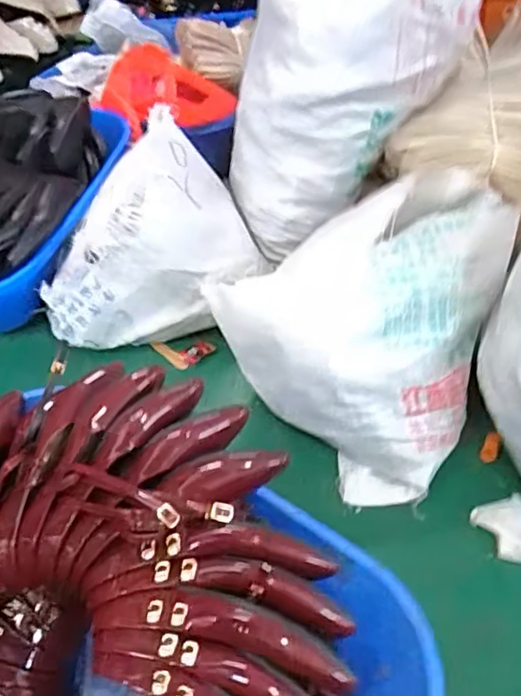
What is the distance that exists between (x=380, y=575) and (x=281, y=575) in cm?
11.6

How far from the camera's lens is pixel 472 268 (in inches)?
28.80

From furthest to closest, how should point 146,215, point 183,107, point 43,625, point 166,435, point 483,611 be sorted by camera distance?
point 183,107 > point 146,215 > point 483,611 > point 43,625 > point 166,435

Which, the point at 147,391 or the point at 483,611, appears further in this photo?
the point at 483,611

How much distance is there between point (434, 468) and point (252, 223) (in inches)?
21.25

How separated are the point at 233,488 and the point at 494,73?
74.2 cm

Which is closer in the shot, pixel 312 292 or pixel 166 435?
pixel 166 435

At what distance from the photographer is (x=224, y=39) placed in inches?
47.20

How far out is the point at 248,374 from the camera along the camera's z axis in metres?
0.835

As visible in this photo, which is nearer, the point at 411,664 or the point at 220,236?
the point at 411,664

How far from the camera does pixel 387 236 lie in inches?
30.06

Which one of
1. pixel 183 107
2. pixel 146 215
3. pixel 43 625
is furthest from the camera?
pixel 183 107

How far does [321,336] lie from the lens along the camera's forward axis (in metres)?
0.713

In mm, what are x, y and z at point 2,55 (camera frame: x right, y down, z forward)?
(-692, -783, 1569)

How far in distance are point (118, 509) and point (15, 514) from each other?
140 mm

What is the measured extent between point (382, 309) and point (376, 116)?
12.55 inches

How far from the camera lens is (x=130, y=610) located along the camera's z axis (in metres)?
0.481

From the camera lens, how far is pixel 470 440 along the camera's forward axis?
801 millimetres

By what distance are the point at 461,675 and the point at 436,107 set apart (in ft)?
2.461

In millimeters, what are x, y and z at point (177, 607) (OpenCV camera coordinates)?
(-64, 200, 456)

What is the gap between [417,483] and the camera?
74.7 centimetres

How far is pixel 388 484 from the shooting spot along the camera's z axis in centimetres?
76.3

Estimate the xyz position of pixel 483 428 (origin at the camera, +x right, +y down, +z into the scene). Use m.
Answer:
(0.306, 0.110, 0.801)
